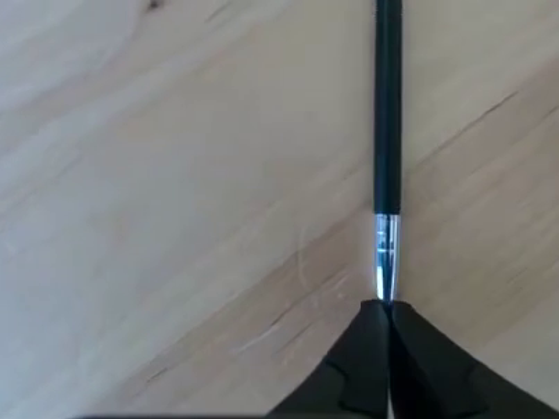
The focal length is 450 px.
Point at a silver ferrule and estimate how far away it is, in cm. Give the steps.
Pixel: (387, 222)
Edges: (385, 300), (388, 215)
Size in the image = √((388 - 385)² + (300 - 215)²) = 85 px
Real size ≈ 1.7 cm
Depth = focal length × real size / size in the image = 450 × 1.7 / 85 = 9.0 cm
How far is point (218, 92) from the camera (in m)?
0.088
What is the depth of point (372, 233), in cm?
9.0
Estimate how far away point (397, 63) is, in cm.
8.9
